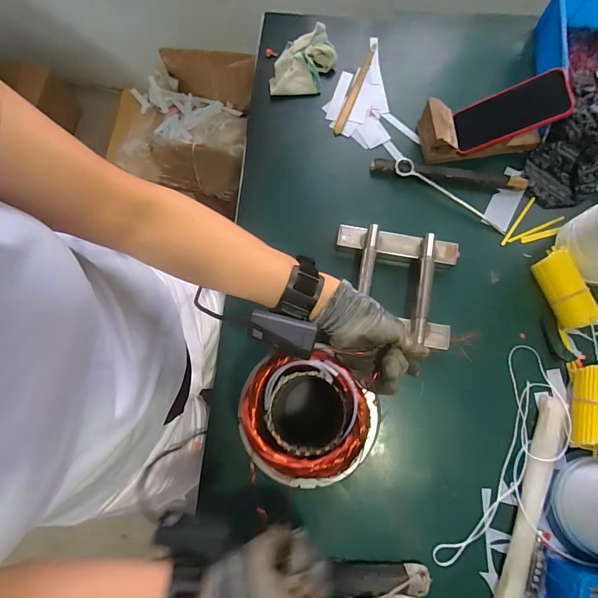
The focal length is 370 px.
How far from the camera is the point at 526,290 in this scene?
60.0 centimetres

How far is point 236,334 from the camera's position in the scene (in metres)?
0.582

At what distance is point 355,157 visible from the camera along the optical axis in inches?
26.02

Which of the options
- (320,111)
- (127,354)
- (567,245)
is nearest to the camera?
(127,354)

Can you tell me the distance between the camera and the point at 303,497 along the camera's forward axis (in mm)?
524

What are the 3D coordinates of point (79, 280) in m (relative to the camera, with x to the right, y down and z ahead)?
(-0.145, -0.012, 0.242)

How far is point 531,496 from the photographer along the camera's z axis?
51.6 centimetres

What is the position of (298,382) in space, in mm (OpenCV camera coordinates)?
(-1, 130, 568)

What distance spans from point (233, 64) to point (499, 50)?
726mm

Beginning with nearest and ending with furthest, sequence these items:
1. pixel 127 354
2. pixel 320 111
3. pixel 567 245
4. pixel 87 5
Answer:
pixel 127 354, pixel 567 245, pixel 320 111, pixel 87 5

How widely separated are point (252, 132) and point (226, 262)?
432mm

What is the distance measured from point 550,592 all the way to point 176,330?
59.3cm

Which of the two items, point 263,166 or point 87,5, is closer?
point 263,166

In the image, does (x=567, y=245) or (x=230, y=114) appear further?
(x=230, y=114)

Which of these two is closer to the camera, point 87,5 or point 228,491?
point 228,491

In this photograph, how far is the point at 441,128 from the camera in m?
0.598

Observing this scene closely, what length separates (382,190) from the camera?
0.662m

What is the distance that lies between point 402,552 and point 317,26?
88.7 cm

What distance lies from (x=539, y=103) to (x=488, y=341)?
37.4 centimetres

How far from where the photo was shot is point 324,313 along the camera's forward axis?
0.380 meters

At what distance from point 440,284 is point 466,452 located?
0.262 meters

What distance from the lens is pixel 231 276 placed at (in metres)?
0.365

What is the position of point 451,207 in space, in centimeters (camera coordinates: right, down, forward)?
(26.0, -15.7, 62.7)
